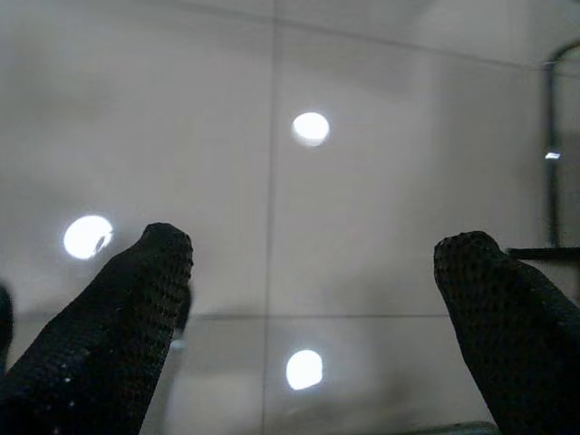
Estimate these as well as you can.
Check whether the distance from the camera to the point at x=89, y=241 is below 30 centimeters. No
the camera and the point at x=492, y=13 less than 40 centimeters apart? No
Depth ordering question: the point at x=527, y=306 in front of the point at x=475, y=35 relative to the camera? Yes
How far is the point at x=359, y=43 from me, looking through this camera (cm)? 77.5 centimeters
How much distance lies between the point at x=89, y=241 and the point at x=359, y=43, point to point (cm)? 64.9 centimeters
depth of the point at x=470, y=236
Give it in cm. 8.9 centimeters
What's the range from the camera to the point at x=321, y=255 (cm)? 67.7 centimeters
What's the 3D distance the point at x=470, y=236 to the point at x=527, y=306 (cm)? 2.5 centimeters
